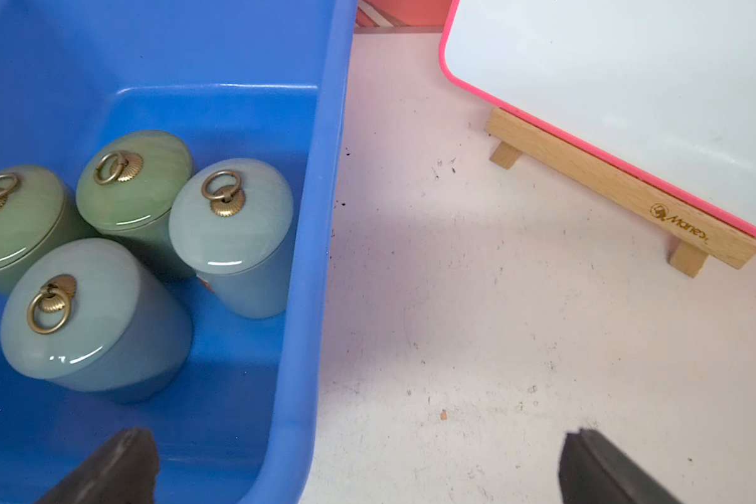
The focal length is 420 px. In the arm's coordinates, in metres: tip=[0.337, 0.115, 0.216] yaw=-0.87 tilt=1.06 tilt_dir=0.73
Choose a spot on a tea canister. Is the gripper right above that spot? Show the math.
Tea canister: pixel (94, 326)
Where the gripper would land: (386, 496)
Gap right in the image ≈ -0.162 m
Gap up in the image ≈ 0.072 m
Image right, in the arm's axes = (cos(yaw), sin(yaw)) = (cos(-0.87), sin(-0.87)) = (0.645, -0.764)
Image up, in the arm's axes = (-sin(yaw), cos(yaw)) = (0.764, 0.645)
Move = gap right · image right + gap up · image up = -0.162 · (0.645, -0.764) + 0.072 · (0.764, 0.645) = (-0.049, 0.170) m
Target = tip + move = (0.337, 0.115) + (-0.049, 0.170) = (0.288, 0.285) m
Length of the move = √((-0.049)² + 0.170²) = 0.177 m
Lined up (within 0.02 m)? 0.177 ≥ 0.02, so no
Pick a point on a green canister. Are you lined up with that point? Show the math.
Green canister: pixel (132, 179)
Where the gripper would land: (386, 496)
Gap right in the image ≈ -0.165 m
Gap up in the image ≈ 0.164 m
Image right, in the arm's axes = (cos(yaw), sin(yaw)) = (cos(-0.87), sin(-0.87)) = (0.645, -0.764)
Image up, in the arm's axes = (-sin(yaw), cos(yaw)) = (0.764, 0.645)
Move = gap right · image right + gap up · image up = -0.165 · (0.645, -0.764) + 0.164 · (0.764, 0.645) = (0.019, 0.232) m
Target = tip + move = (0.337, 0.115) + (0.019, 0.232) = (0.356, 0.347) m
Length of the move = √(0.019² + 0.232²) = 0.233 m
Lined up (within 0.02 m)? 0.233 ≥ 0.02, so no
